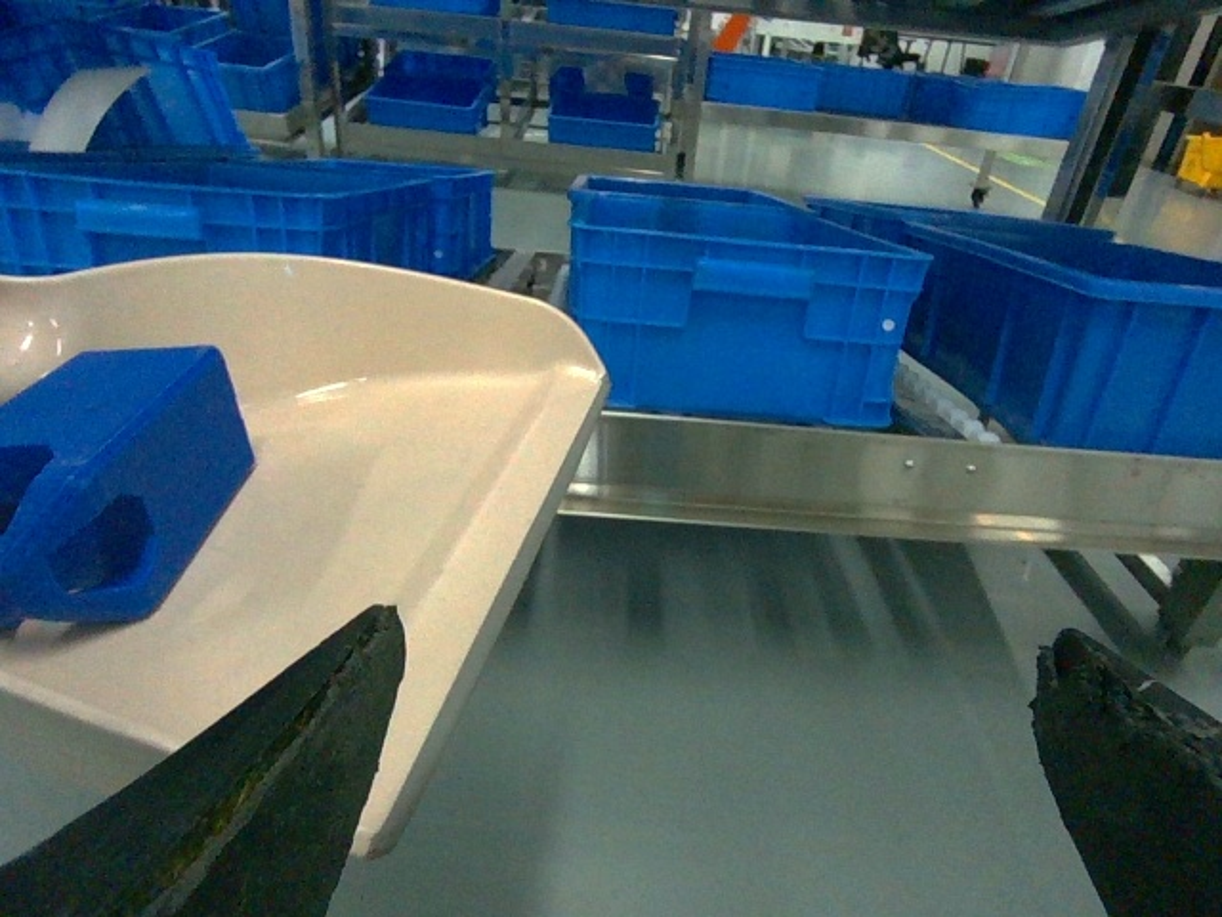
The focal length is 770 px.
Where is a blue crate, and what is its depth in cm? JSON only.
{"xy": [722, 306], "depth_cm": 63.8}
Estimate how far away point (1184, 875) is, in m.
0.075
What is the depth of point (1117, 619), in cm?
113.2
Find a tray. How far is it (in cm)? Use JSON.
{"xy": [417, 409], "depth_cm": 31.5}
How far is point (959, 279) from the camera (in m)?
0.794
